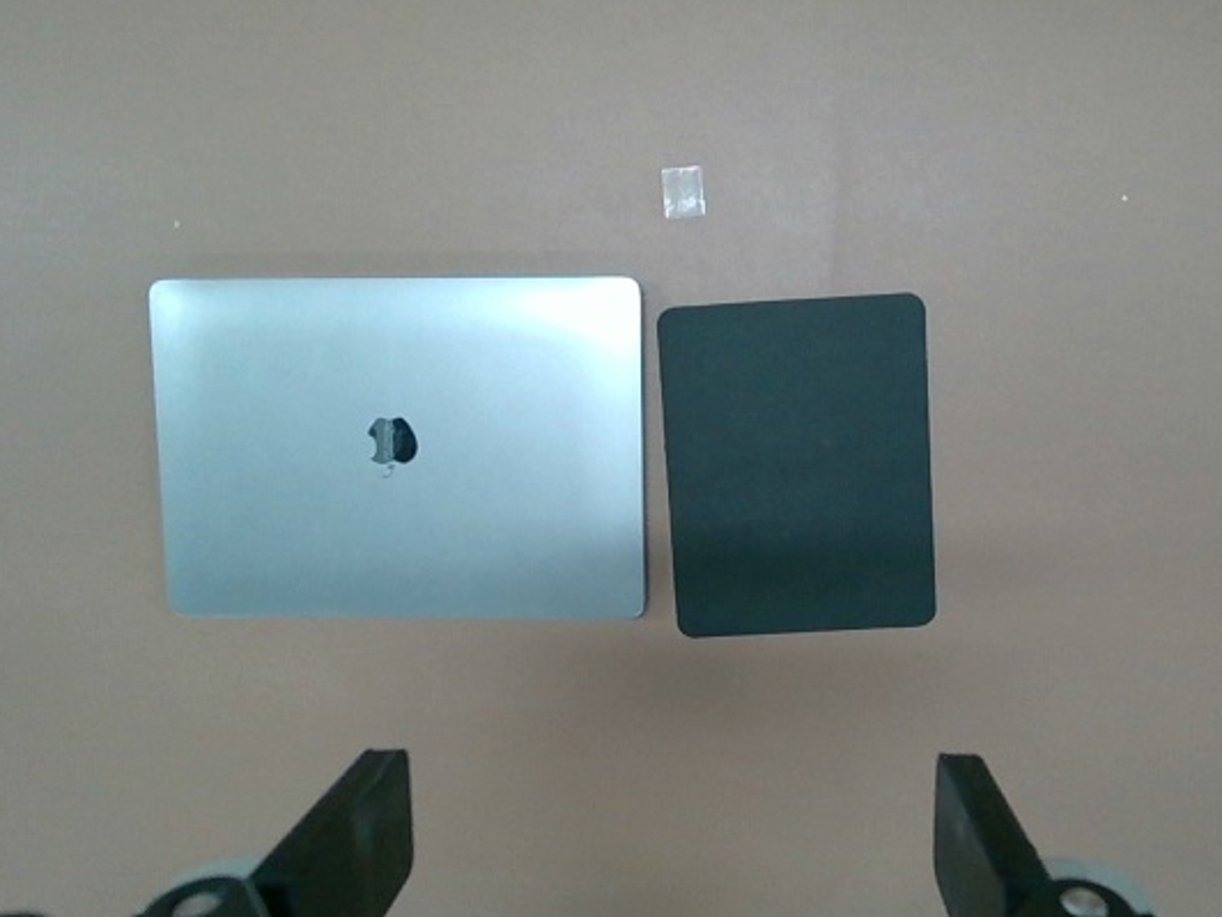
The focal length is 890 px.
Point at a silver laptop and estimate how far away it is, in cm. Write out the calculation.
Position in the image: (398, 449)
Endpoints: (160, 450), (642, 446)
Apparent span = √((642 - 160)² + (450 - 446)²) = 482 px
Real span ≈ 30.5 cm
Distance = focal length × real span / apparent span = 890 × 30.5 / 482 = 56.3 cm
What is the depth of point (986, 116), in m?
0.529
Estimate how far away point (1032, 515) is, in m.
0.552
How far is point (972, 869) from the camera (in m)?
0.123
